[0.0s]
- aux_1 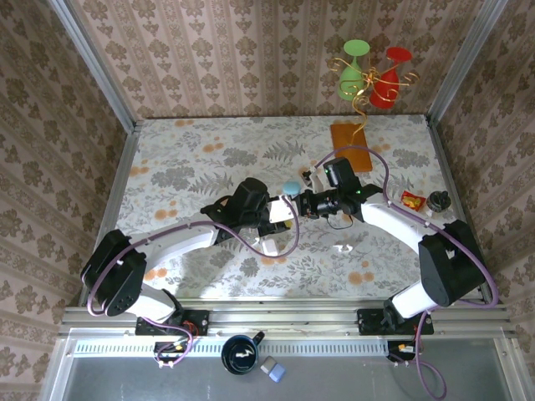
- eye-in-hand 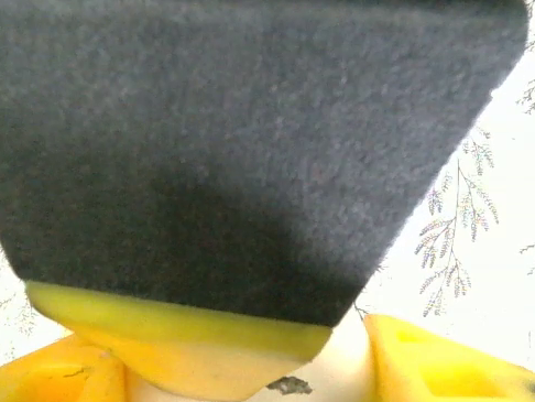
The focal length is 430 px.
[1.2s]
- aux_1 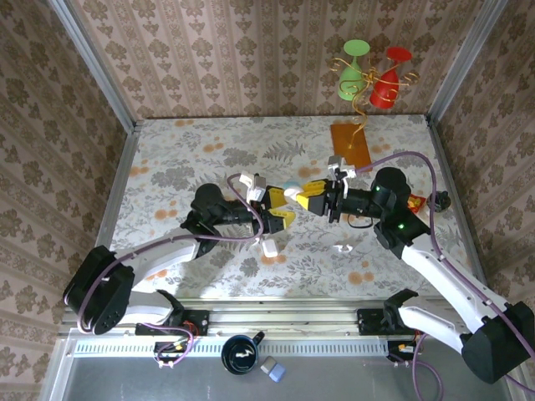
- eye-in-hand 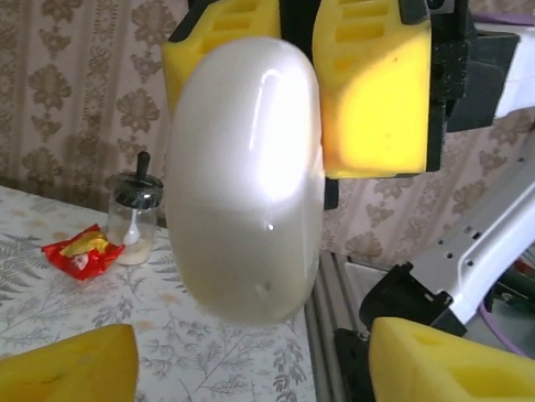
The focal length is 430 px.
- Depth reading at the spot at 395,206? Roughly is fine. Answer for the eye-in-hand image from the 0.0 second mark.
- 4 cm
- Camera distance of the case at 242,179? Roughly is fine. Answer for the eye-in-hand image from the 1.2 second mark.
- 5 cm
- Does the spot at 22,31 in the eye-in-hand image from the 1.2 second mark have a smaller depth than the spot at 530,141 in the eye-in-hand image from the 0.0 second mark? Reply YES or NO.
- NO
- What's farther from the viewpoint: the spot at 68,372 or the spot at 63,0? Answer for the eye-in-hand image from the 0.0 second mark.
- the spot at 68,372
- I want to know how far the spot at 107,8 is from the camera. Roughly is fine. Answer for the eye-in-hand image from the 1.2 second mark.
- 60 cm
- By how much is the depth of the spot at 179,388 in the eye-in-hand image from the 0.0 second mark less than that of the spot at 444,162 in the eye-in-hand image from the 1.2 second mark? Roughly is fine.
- 64 cm
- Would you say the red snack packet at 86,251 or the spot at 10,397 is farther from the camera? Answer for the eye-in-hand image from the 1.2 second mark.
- the red snack packet at 86,251
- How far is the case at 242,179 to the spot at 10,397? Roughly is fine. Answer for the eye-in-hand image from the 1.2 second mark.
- 5 cm
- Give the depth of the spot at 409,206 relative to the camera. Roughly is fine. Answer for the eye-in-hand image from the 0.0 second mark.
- 4 cm
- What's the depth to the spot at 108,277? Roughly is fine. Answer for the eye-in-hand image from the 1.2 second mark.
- 52 cm
